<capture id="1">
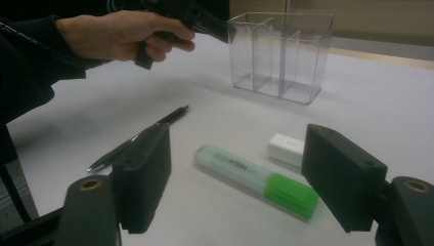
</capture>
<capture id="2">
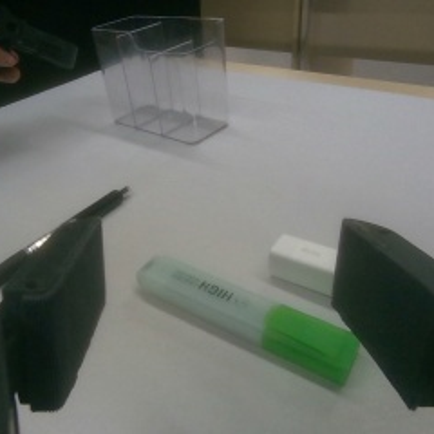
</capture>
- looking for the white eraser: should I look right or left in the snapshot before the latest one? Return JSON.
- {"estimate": "right"}
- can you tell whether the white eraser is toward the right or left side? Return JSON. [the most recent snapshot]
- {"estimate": "right"}
